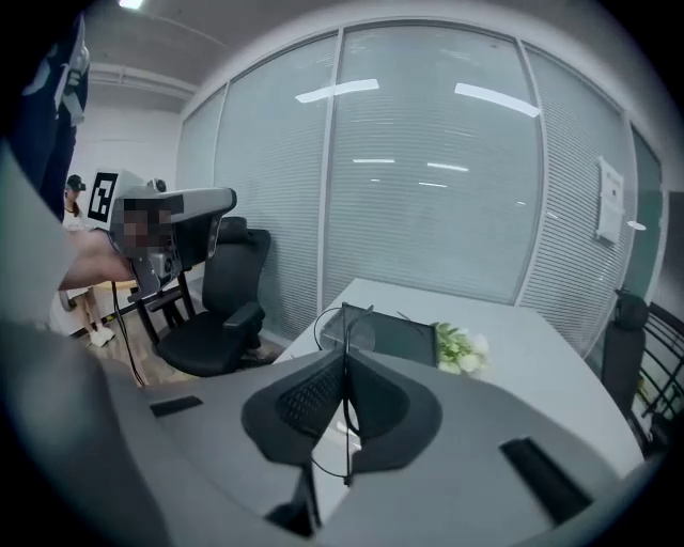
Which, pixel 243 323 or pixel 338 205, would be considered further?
pixel 338 205

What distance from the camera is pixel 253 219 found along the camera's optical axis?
0.95m

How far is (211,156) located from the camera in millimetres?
933

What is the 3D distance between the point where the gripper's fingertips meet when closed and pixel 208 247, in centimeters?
18.2

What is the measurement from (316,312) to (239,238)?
642mm

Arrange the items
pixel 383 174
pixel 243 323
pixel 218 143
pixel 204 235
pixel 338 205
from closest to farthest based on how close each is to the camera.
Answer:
pixel 204 235, pixel 243 323, pixel 383 174, pixel 338 205, pixel 218 143

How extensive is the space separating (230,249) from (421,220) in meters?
1.06

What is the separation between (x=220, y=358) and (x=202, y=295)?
1.735 feet

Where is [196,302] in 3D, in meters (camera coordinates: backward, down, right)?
(-1.523, 0.385, -1.797)

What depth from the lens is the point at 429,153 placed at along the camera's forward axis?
1.821ft

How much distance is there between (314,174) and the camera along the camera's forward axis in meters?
0.74

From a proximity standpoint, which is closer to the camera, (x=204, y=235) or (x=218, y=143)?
(x=204, y=235)

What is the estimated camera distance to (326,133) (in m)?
0.65

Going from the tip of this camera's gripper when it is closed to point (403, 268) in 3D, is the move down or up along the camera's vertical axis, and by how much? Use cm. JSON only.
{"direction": "up", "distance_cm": 6.5}

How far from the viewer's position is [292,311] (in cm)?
106.7

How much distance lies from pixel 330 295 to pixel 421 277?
0.51 meters

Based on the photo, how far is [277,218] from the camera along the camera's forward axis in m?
0.89

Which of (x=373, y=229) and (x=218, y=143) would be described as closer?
(x=373, y=229)

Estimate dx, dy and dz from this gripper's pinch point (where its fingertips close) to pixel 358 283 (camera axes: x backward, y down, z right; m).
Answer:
(-0.662, 0.007, 0.073)

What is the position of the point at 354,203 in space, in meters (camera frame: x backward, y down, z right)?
(-0.731, -0.321, 0.045)

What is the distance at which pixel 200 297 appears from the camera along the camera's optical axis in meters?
1.50

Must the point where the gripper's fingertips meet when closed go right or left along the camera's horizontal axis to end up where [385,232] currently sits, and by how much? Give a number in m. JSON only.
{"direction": "right", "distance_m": 0.196}

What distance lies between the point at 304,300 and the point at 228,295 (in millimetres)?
474

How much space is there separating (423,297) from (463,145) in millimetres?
696

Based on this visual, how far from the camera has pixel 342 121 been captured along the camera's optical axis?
2.019ft

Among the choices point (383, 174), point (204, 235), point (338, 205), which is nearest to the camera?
point (204, 235)

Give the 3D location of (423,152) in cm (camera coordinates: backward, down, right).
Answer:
(-56.1, -51.3, 34.0)
